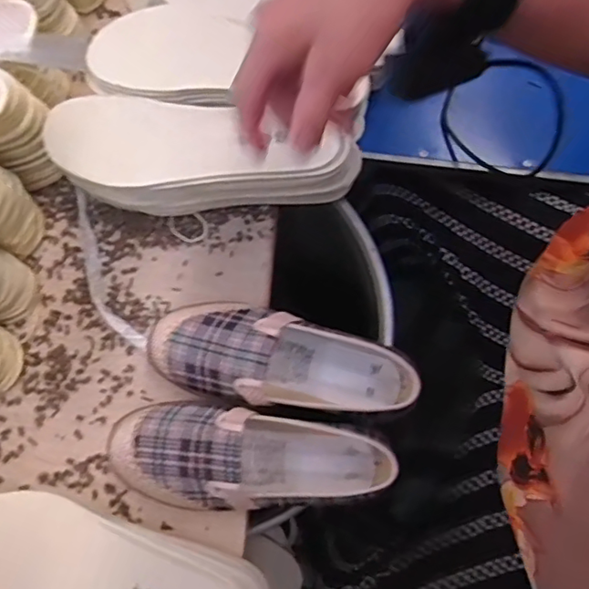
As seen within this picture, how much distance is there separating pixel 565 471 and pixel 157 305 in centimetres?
36.9

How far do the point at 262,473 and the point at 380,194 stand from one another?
39.5cm

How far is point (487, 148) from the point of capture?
0.59 meters

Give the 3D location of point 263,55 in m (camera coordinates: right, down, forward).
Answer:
(-0.016, -0.122, 0.283)

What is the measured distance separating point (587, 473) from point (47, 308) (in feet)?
1.53

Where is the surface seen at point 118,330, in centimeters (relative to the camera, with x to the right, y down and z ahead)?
(-16.4, 3.4, 51.9)

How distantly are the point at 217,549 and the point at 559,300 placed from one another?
1.112 ft

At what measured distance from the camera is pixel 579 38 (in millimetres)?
358

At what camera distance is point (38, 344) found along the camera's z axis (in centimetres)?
52.8

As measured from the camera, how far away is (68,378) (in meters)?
0.52

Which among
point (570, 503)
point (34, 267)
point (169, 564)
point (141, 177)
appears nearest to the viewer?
point (570, 503)

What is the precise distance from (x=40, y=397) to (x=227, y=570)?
233mm

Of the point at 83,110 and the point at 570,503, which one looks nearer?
the point at 570,503

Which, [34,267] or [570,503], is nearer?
[570,503]

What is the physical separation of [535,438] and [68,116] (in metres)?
0.46

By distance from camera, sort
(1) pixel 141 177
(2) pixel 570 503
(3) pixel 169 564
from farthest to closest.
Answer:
(1) pixel 141 177, (3) pixel 169 564, (2) pixel 570 503

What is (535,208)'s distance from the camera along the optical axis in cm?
60.3

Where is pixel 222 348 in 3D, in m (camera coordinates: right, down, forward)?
(-0.060, 0.045, 0.466)

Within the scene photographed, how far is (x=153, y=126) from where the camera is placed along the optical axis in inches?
19.29

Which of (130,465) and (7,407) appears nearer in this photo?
(130,465)

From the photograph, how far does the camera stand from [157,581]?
42.8 cm

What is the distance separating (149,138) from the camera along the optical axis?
0.49 metres

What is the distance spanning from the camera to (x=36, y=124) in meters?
0.48
